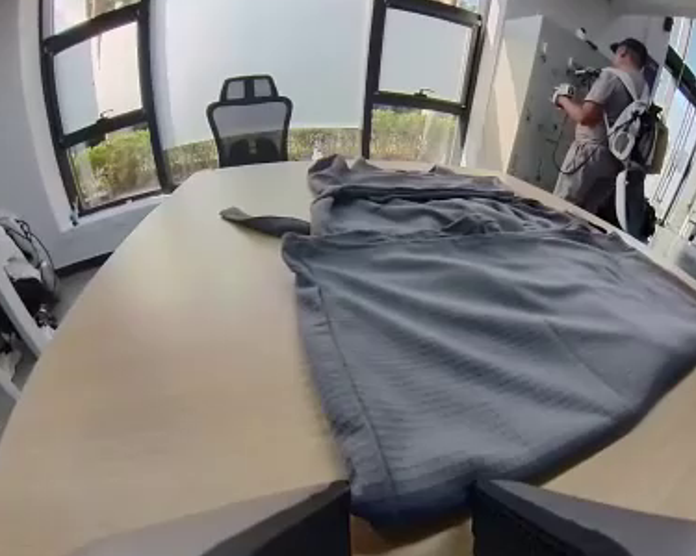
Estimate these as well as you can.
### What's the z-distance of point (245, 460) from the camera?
0.110m

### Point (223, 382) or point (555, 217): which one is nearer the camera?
point (223, 382)

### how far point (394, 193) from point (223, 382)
0.380m

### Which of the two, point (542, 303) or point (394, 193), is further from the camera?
point (394, 193)

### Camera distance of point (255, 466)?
0.107m

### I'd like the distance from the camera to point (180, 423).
0.127m

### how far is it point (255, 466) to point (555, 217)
0.565m

